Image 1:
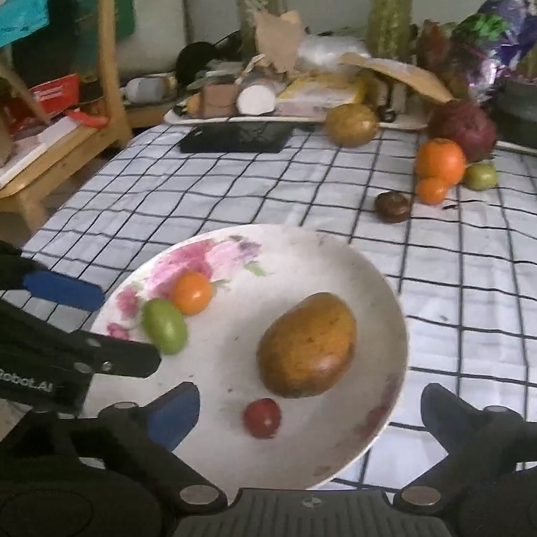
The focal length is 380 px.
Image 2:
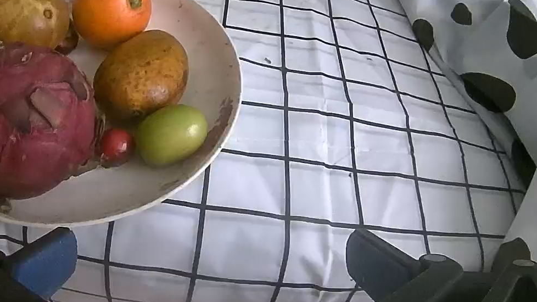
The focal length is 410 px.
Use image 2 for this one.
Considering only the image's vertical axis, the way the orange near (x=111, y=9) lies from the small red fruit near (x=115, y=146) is up.
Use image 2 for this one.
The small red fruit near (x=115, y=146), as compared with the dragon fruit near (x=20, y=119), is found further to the right in the image.
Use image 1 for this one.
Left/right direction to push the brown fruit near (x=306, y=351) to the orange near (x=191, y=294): left.
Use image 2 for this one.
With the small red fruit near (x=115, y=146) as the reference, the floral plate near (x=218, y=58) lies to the right in the picture.
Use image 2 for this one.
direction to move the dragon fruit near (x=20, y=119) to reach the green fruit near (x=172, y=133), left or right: right
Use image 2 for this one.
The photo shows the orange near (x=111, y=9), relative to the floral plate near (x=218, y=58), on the left.
